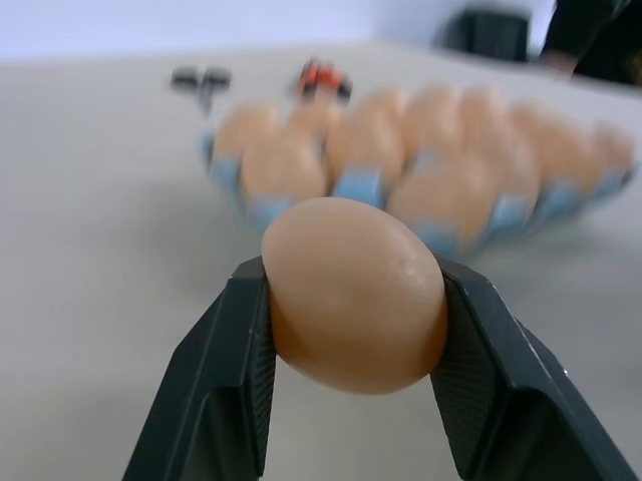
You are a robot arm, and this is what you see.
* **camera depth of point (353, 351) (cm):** 7.4
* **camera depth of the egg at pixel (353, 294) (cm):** 7.4
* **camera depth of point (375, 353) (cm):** 7.3
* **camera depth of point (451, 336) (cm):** 7.7
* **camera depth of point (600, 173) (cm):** 19.8
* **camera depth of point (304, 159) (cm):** 18.1
